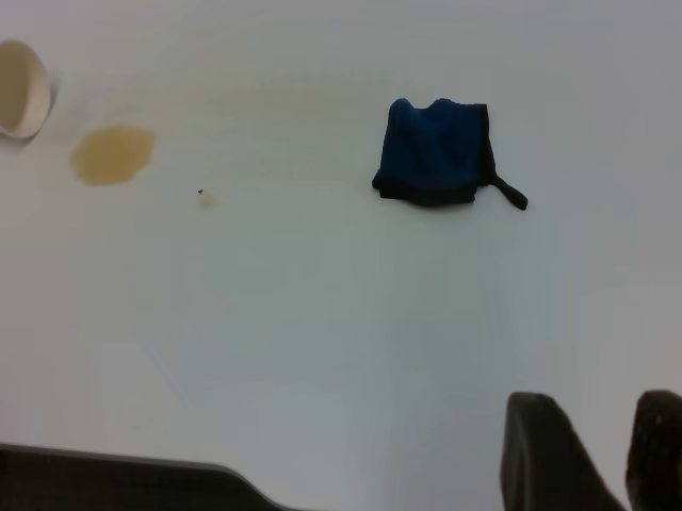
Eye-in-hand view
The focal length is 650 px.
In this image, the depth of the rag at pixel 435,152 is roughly 60 centimeters.
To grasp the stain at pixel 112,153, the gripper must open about 8 centimeters.
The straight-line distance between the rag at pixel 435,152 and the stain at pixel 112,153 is 31 centimeters.
